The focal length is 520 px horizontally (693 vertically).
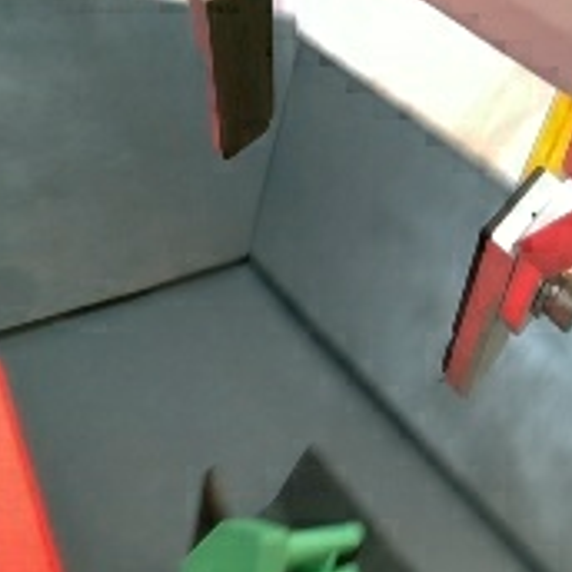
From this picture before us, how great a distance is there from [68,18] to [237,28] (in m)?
0.396

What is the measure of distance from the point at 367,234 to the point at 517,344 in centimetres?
16.6

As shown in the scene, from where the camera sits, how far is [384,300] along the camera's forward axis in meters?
0.503

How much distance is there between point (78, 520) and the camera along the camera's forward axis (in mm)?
326

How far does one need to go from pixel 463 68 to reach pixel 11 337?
50.5cm

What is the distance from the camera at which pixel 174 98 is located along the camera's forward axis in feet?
1.731

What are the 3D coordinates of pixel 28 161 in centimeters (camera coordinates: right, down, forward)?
(-20.6, -7.4, 43.1)

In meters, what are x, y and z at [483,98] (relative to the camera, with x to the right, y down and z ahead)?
(0.224, -0.159, 0.588)

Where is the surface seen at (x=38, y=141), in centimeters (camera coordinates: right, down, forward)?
(-20.1, -8.8, 43.7)

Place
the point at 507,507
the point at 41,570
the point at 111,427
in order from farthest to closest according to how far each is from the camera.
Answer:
the point at 507,507 → the point at 111,427 → the point at 41,570

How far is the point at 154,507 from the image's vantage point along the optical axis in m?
0.346

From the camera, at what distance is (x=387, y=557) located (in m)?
0.326

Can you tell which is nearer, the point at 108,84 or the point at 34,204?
the point at 34,204

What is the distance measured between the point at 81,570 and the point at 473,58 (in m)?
0.542

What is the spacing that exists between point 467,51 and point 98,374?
18.47 inches

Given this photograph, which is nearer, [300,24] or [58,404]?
[58,404]

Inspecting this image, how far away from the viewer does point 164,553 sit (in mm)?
326

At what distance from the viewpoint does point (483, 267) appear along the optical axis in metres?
0.112

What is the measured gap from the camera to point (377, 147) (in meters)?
0.561

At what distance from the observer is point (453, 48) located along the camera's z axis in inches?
23.72

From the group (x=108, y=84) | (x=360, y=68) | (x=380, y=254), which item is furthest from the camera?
(x=360, y=68)

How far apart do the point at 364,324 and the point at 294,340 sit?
6.9cm

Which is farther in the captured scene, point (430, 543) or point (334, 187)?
point (334, 187)
